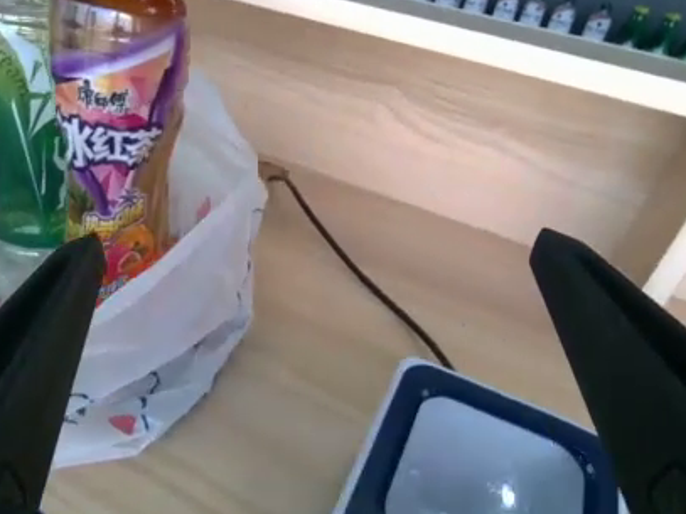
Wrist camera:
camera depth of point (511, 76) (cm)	42.3
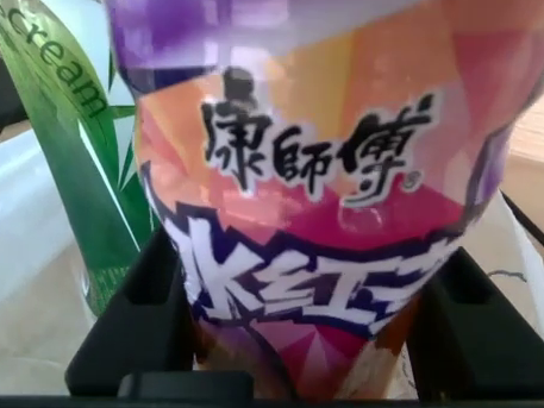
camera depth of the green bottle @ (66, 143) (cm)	10.4
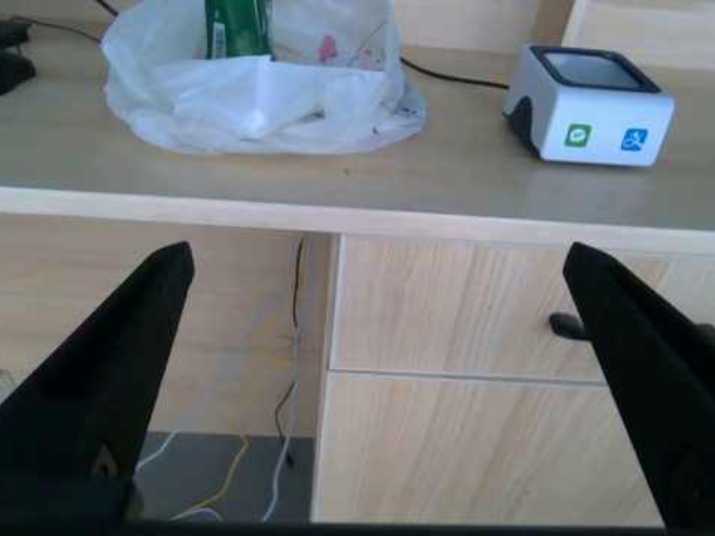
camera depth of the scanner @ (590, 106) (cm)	36.1
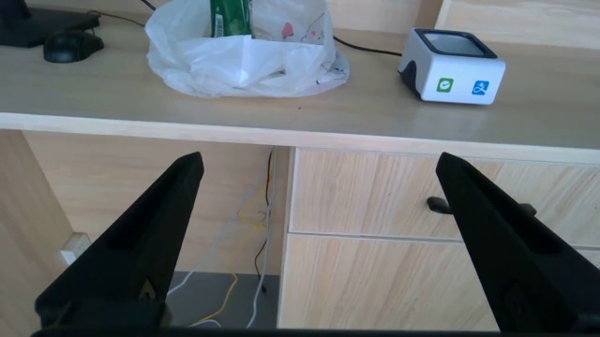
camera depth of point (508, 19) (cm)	69.7
